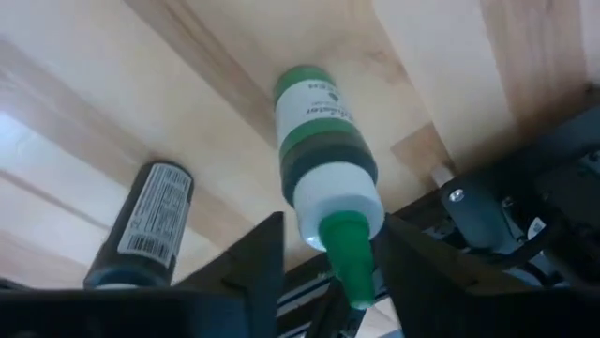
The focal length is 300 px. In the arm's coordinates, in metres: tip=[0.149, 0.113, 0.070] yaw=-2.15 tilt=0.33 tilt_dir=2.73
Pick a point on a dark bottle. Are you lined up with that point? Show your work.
Dark bottle: at (142, 225)
Where the gripper would land: (311, 110)
Gap right in the picture ≈ -0.083 m
Gap up in the picture ≈ -0.026 m
Picture right, in the arm's axes = (cos(yaw), sin(yaw)) = (cos(-2.15), sin(-2.15)) = (-0.547, -0.837)
Picture up, in the arm's axes = (-sin(yaw), cos(yaw)) = (0.837, -0.547)
Move = gap right × picture right + gap up × picture up = -0.083 × (-0.547, -0.837) + (-0.026) × (0.837, -0.547) = (0.024, 0.084) m
Goal = tip + move = (0.149, 0.113) + (0.024, 0.084) = (0.173, 0.197) m
Length of the move = √(0.024² + 0.084²) = 0.087 m
Lined up (within 0.02 m)? 0.087 ≥ 0.02, so no
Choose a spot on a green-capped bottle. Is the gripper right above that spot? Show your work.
Green-capped bottle: at (323, 169)
Where the gripper would land: (311, 110)
Gap right in the picture ≈ -0.003 m
Gap up in the picture ≈ 0.024 m (as if seen from straight overhead; perspective puts the point's pixel below the landing spot)
Picture right, in the arm's axes = (cos(yaw), sin(yaw)) = (cos(-2.15), sin(-2.15)) = (-0.547, -0.837)
Picture up, in the arm's axes = (-sin(yaw), cos(yaw)) = (0.837, -0.547)
Move = gap right × picture right + gap up × picture up = -0.003 × (-0.547, -0.837) + 0.024 × (0.837, -0.547) = (0.022, -0.011) m
Goal = tip + move = (0.149, 0.113) + (0.022, -0.011) = (0.171, 0.102) m
Length of the move = √(0.022² + (-0.011)²) = 0.025 m
Lined up (within 0.02 m)? 0.025 ≥ 0.02, so no
